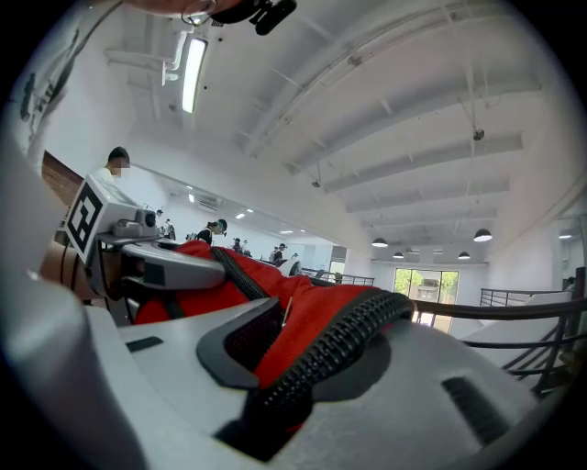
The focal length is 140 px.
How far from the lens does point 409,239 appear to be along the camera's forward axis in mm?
5560

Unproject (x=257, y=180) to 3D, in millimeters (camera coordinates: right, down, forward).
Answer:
(-984, -1423, 3517)

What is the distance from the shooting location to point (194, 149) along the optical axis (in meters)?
2.603

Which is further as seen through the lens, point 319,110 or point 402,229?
point 402,229

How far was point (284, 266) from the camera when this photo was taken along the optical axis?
4.960 ft

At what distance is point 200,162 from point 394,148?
446.8cm

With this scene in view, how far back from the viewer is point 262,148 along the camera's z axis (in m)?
2.984

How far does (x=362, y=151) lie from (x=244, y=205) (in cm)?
319.5

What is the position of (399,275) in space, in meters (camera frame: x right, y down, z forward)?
(5.607, 2.249, 6.228)

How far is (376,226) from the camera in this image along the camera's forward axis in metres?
5.633

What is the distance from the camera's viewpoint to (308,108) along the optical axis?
204.5 cm

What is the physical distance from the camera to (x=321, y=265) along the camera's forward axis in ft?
21.307

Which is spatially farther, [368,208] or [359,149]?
[368,208]

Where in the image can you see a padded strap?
[307,359]

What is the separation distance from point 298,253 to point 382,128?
600.1 cm

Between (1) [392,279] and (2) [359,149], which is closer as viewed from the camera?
(2) [359,149]

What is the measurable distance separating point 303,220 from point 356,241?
3.146m

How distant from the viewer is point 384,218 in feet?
17.131
